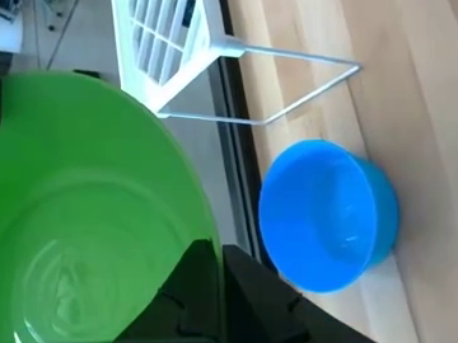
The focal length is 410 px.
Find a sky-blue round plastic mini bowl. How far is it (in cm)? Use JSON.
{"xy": [327, 206], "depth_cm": 36.2}
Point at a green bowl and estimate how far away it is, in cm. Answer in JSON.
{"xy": [19, 229], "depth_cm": 14.8}
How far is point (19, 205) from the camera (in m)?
0.147
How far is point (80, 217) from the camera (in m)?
0.143
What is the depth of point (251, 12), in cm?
44.5
